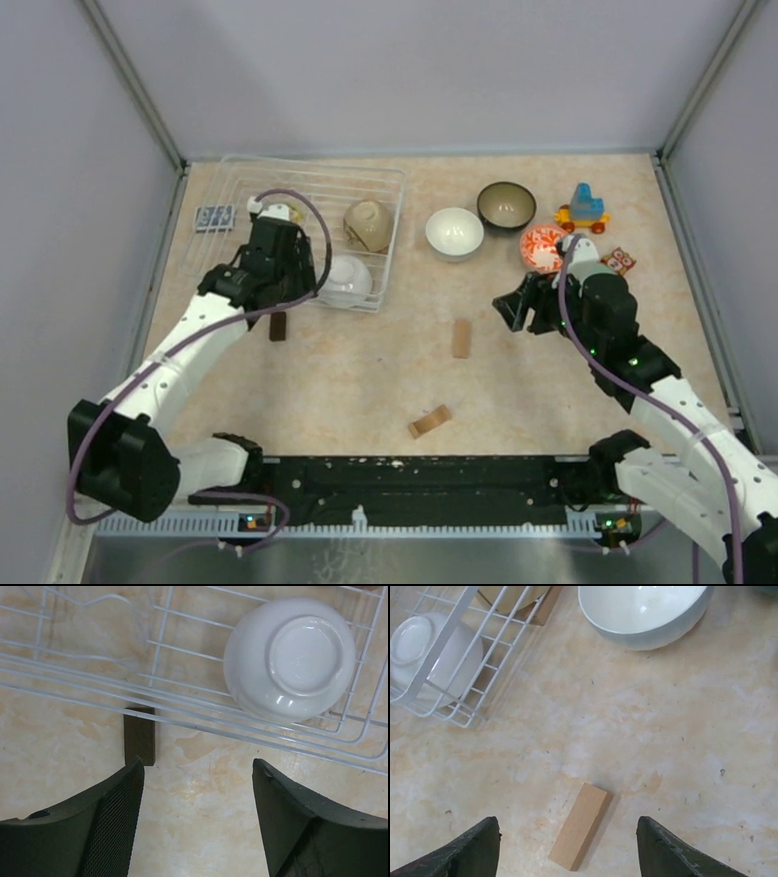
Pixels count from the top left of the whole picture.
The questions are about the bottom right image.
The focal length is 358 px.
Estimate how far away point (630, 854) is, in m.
0.301
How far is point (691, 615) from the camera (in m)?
0.279
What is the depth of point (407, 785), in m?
0.429
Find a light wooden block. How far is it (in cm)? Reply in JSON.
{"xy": [580, 825], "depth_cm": 31.0}
